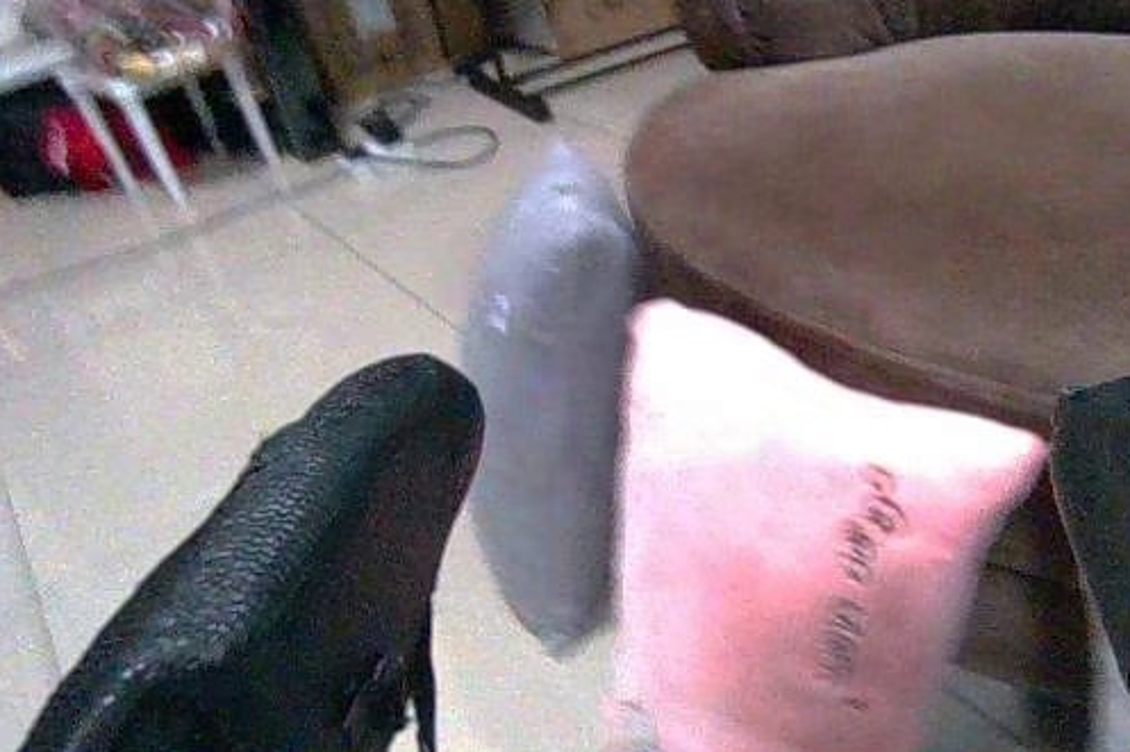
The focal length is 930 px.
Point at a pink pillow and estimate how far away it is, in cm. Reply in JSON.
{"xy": [810, 521], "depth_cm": 50.6}
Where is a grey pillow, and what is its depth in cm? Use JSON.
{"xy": [562, 266], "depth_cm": 68.3}
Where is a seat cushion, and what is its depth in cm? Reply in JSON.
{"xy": [971, 221], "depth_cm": 56.7}
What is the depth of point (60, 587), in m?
0.98
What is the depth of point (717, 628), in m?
0.56
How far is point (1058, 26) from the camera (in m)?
0.90
